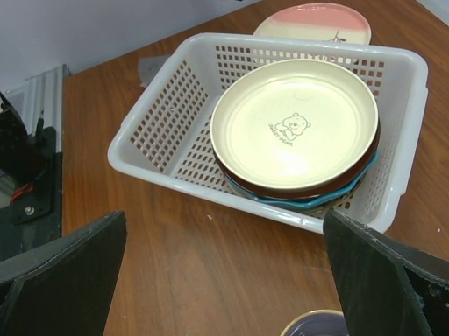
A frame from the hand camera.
what's the forward distance to the cream plate seen at (295, 122) from the fingertips along the gripper's axis
Report lengths in centimetres. No need to be exact. Number only.
Answer: 25
Lateral offset, tool tip to the white plastic bin seen at (160, 146), in centimetres? No need to be exact.
Answer: 10 left
How far in front of the end effector tip, along its axis, is the white plastic bin seen at (160, 146), in centimetres? No need to be exact. Number only.
Answer: 28
left or right of the jaws: the cream plate seen at (295, 122)
Answer: right
